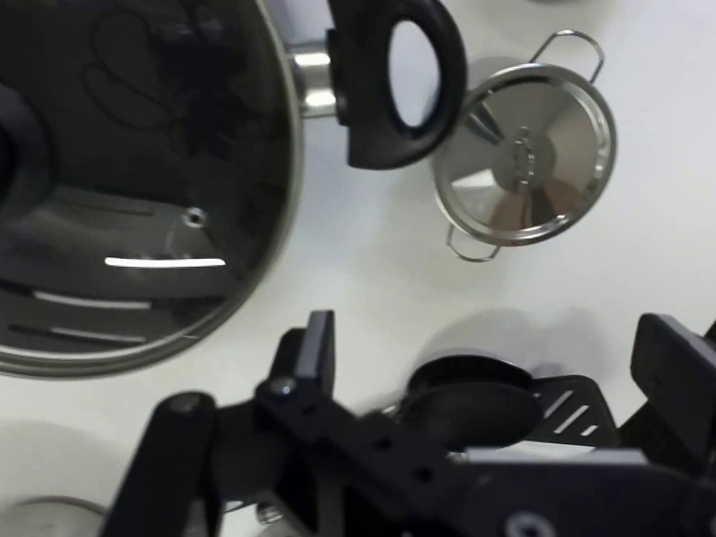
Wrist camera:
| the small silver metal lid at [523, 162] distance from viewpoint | 31.7cm. |
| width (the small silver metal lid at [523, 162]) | 10.6cm. |
